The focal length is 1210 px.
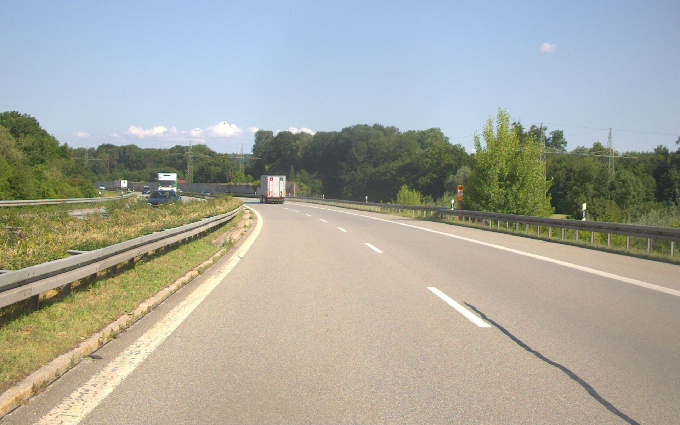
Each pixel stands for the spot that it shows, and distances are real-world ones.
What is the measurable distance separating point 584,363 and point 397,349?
77.3 inches

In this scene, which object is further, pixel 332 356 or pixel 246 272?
pixel 246 272

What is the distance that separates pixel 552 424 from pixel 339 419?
142 cm

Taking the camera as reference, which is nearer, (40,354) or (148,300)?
(40,354)

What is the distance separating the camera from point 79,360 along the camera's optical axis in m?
10.6

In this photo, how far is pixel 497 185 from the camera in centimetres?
6680

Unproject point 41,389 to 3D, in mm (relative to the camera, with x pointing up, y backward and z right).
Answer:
(-1342, -9058, -2212)

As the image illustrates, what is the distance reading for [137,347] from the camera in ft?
39.3

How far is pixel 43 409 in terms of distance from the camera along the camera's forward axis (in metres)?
8.55

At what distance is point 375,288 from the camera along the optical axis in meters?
19.3

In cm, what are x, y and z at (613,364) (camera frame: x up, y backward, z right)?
(-140, -1095, 249)

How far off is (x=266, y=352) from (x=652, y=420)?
14.6 feet

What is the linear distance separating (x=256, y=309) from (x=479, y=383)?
674cm

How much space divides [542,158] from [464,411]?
197 ft

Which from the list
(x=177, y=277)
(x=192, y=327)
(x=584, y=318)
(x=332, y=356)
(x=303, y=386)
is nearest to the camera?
(x=303, y=386)

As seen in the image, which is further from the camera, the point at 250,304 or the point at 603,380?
the point at 250,304

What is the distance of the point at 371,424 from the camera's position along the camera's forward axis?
8001 mm

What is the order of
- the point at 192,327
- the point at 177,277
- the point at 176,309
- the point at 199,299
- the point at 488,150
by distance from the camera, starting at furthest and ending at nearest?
1. the point at 488,150
2. the point at 177,277
3. the point at 199,299
4. the point at 176,309
5. the point at 192,327

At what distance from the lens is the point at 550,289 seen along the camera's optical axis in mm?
19206

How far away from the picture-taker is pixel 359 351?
1176 centimetres

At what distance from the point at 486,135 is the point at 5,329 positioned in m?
58.9

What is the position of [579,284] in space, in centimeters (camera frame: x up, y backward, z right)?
(-126, -1998, 399)

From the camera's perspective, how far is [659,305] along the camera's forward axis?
16.7 metres
